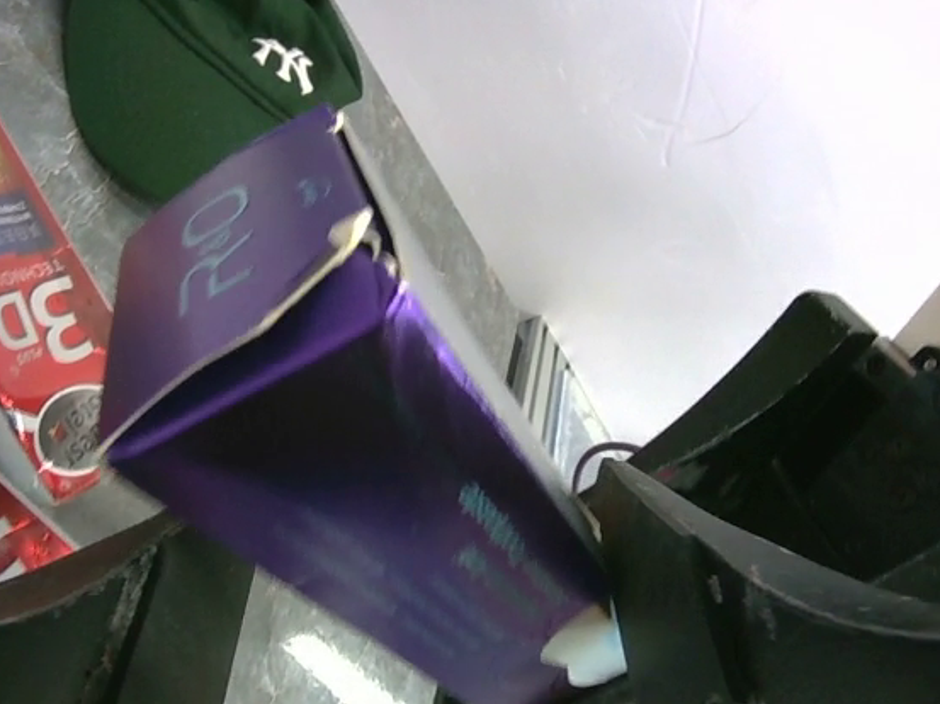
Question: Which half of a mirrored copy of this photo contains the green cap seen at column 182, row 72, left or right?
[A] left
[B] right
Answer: [B]

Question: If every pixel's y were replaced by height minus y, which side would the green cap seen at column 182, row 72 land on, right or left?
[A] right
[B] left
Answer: [B]

